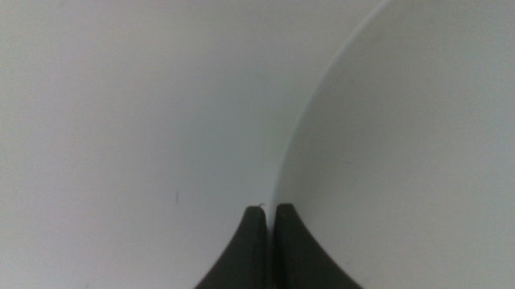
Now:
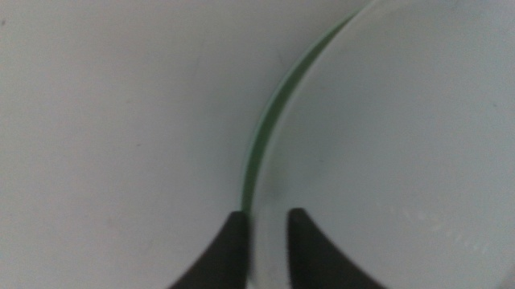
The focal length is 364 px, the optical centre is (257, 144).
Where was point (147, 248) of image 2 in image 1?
out of view
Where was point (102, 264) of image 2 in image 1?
out of view
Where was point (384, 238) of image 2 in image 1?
out of view
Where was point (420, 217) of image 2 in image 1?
out of view
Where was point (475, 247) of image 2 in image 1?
out of view
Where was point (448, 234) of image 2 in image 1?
out of view
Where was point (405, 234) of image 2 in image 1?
out of view
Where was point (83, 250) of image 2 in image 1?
out of view
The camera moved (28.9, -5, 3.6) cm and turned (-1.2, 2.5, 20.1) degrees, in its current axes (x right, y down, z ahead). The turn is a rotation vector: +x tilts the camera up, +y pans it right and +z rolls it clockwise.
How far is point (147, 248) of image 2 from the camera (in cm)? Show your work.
Match in image 1: out of view, so can't triangulate
Depth by eye ≈ 15.8 cm
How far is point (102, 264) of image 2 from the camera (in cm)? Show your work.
Match in image 1: out of view, so can't triangulate
Depth by eye ≈ 15.5 cm
